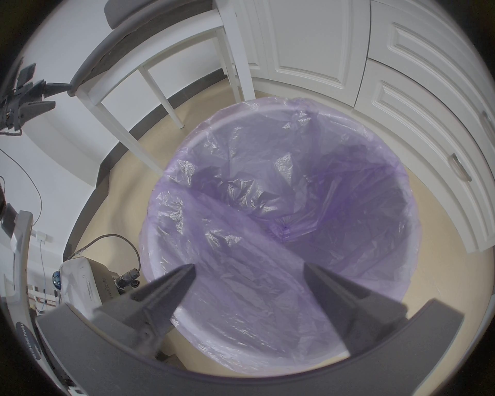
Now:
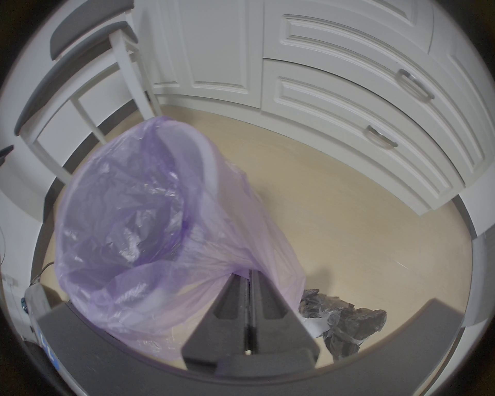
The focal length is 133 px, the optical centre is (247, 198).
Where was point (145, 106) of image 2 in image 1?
[249, 83]
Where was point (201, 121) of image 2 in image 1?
hidden
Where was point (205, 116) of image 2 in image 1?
hidden
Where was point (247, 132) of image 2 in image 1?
hidden
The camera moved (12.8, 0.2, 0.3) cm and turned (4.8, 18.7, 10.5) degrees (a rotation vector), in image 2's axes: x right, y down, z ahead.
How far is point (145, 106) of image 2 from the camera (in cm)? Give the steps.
Same point in image 1: (249, 83)
Lens distortion: too large to triangulate
Depth by eye ≈ 22.9 cm
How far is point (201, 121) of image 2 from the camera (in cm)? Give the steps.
Same point in image 1: hidden, so can't triangulate
Depth by eye ≈ 54.7 cm
